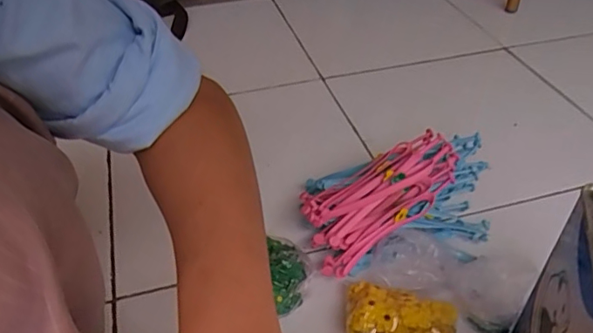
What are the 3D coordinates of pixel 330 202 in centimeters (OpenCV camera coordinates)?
(4.3, 4.5, 65.1)

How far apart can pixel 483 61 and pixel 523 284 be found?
1.799 ft

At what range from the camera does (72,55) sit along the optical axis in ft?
0.813

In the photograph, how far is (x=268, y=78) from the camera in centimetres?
102.8

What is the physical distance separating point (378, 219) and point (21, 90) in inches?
17.93

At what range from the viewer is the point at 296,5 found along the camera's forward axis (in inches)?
45.64

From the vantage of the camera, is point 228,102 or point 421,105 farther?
point 421,105

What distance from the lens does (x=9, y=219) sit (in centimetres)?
21.0

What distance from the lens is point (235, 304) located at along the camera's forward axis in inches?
8.60

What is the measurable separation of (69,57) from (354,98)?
877 millimetres

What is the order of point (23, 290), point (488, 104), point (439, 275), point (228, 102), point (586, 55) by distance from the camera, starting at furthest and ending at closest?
point (586, 55)
point (488, 104)
point (439, 275)
point (228, 102)
point (23, 290)

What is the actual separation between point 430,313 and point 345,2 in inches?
32.57

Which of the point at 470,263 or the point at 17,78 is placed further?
the point at 470,263

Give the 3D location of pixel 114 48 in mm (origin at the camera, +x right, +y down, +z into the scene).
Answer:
(-96, -62, 273)

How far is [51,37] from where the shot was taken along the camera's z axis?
0.779ft

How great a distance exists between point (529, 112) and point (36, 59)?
89.7 centimetres

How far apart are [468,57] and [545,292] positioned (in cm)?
64.7

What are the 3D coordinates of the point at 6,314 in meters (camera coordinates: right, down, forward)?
(-0.131, 0.067, 0.234)

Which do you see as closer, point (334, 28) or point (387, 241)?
point (387, 241)

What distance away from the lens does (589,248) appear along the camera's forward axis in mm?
376

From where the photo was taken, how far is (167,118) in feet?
0.959

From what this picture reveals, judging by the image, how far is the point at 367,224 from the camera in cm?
63.1

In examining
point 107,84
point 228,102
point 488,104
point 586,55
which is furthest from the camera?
point 586,55
